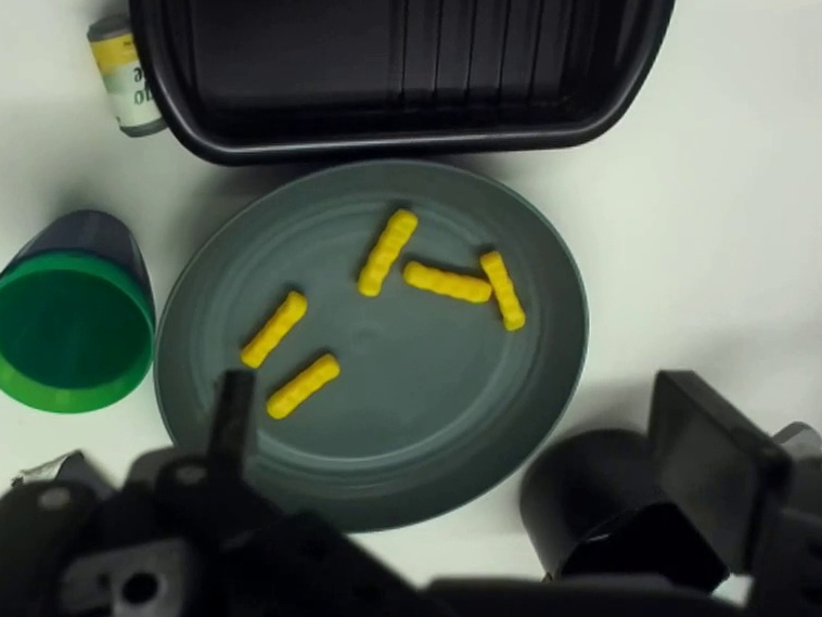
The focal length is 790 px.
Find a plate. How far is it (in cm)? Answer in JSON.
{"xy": [383, 448], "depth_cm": 52.5}
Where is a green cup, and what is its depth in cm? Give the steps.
Location: (65, 396)
Opposite edges: (17, 253), (132, 391)
Size in the image = sqrt((132 - 17)^2 + (391 - 253)^2) = 180 px
True size: about 8.6 cm
Depth = focal length * true size / size in the image = 790 * 8.6 / 180 = 37.7 cm
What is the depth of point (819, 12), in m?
0.424
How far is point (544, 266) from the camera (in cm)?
45.3
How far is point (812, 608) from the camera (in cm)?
8.2
